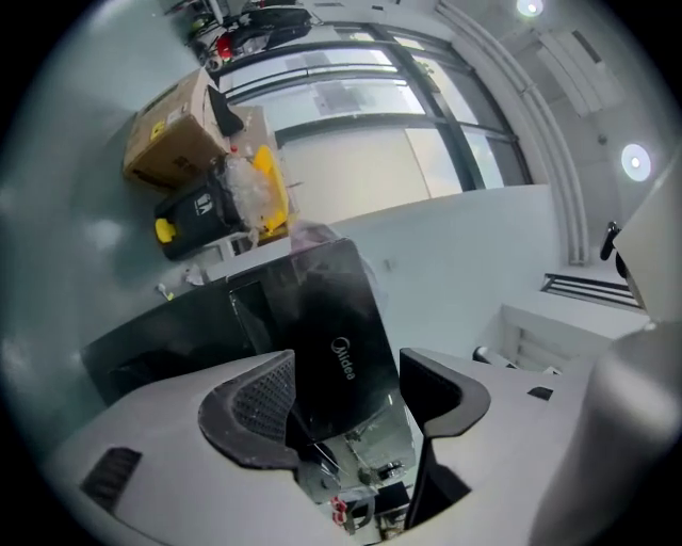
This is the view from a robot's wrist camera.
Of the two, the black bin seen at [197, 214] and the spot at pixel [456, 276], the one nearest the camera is the black bin seen at [197, 214].
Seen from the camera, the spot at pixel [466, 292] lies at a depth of 1.175 m.
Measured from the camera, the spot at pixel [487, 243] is 1.153 m away.
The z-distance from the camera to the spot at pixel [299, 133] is 1.122 m.
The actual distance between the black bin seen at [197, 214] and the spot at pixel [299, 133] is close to 1.134 m.
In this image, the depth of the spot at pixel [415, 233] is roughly 1.061 m.
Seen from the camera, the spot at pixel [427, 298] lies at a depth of 1.132 m.
